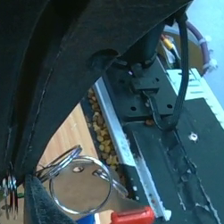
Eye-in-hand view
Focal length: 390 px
* **the spot at (193, 84) distance from viewpoint:** 47.8 cm
* **the spot at (205, 168) distance from viewpoint:** 39.5 cm
* **the spot at (208, 59) distance from viewpoint:** 50.7 cm
* **the spot at (95, 65) distance from viewpoint:** 10.6 cm
* **the spot at (154, 104) distance from viewpoint:** 43.0 cm
* **the spot at (28, 95) distance from viewpoint:** 10.9 cm
* **the spot at (78, 201) → the spot at (28, 95) length:** 6.4 cm
